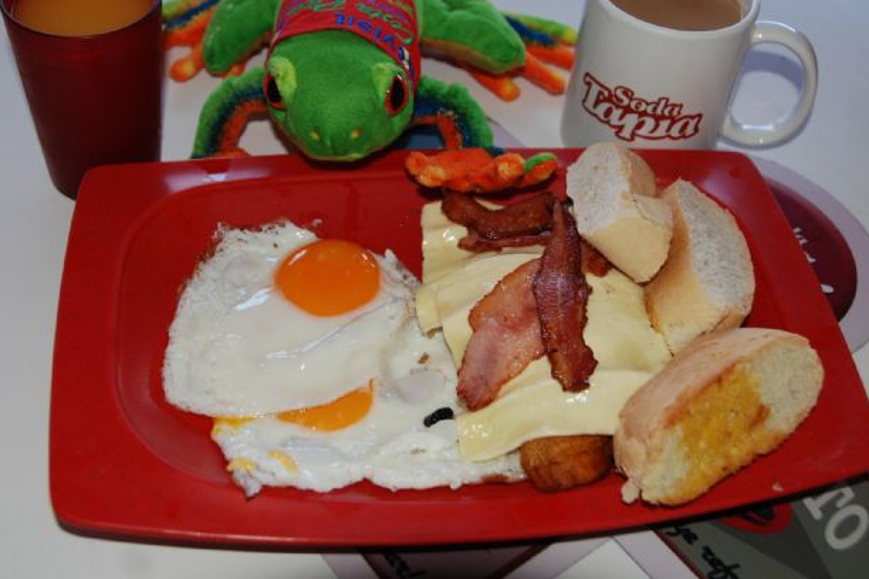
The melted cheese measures ten centimetres across.
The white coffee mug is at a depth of sixty-six centimetres.
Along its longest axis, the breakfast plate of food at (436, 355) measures thirty-three centimetres.
